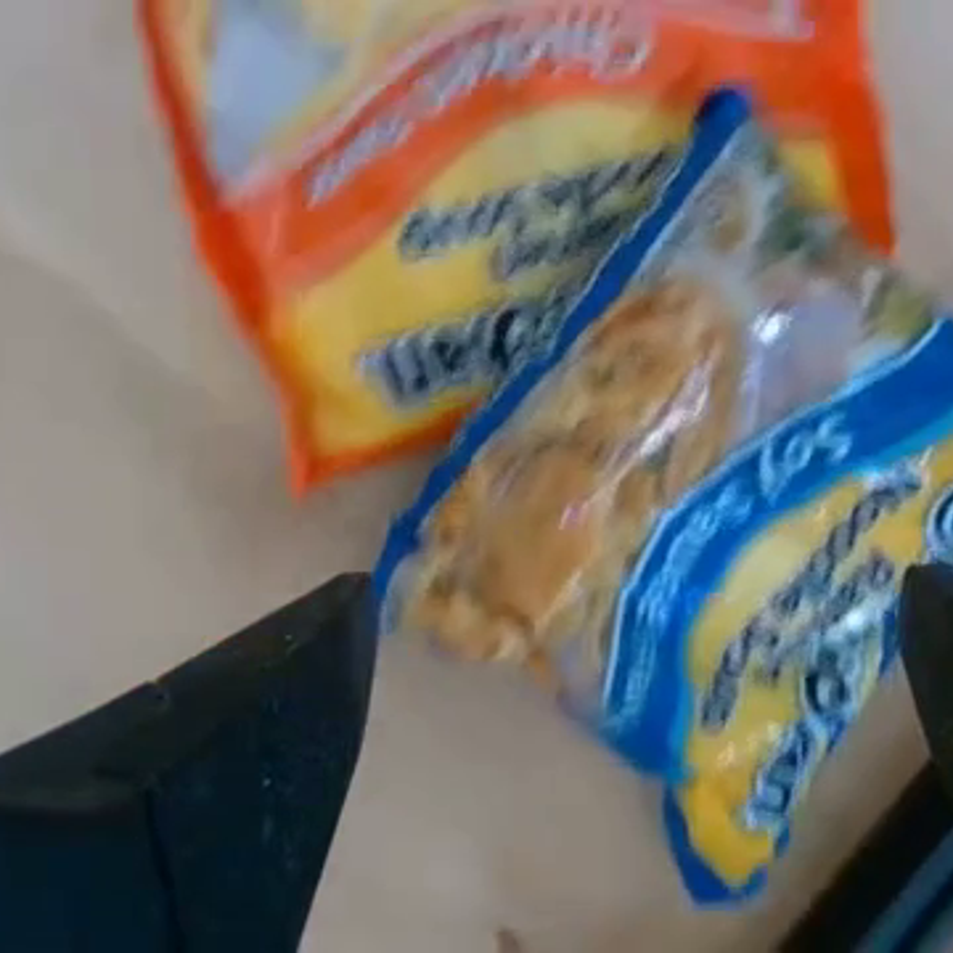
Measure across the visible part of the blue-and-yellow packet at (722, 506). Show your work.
Real span ≈ 10.4 cm
Edges: (566, 703), (904, 278)
Span in the image = √((904 - 566)² + (703 - 278)²) = 543 px
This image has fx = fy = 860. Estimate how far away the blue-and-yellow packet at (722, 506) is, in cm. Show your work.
Distance = focal length · real span / span in the image = 860 · 10.4 / 543 = 16.5 cm
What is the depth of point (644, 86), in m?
0.162
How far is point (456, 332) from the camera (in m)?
0.165
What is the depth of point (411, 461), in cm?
18.9
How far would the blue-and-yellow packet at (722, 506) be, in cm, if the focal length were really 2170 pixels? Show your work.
Distance = focal length · real span / span in the image = 2170 · 10.4 / 543 = 41.6 cm
